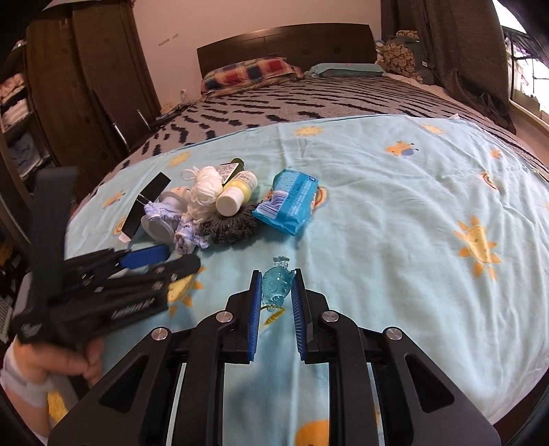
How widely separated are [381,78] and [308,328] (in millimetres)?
1607

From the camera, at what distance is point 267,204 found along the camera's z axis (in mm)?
188

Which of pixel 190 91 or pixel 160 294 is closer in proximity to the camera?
pixel 160 294

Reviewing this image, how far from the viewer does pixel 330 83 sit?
0.910 m

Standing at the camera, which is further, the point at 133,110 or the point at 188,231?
the point at 133,110

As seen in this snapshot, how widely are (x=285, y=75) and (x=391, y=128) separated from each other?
3.634 ft

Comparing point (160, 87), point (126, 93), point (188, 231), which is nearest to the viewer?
point (188, 231)

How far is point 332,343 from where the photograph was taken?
6.5 centimetres

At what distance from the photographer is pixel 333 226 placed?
0.608ft

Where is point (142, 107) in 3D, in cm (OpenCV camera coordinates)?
(-115.5, -104.7, 137.7)

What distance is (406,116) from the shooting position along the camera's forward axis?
1.275ft

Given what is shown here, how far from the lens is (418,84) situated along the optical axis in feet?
2.867

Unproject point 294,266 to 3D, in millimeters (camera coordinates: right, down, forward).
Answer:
(17, 32, 165)

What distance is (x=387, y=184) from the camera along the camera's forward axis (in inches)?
8.17

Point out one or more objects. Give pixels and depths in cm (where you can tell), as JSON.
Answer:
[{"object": "dark headboard", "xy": [285, 43]}, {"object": "dark wardrobe", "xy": [76, 86]}, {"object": "striped blanket", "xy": [309, 100], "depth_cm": 62.3}, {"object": "clear blue plastic trinket", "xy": [275, 285]}]

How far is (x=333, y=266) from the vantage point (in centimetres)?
15.4

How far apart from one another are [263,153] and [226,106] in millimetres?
782

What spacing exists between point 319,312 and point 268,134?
0.394 metres
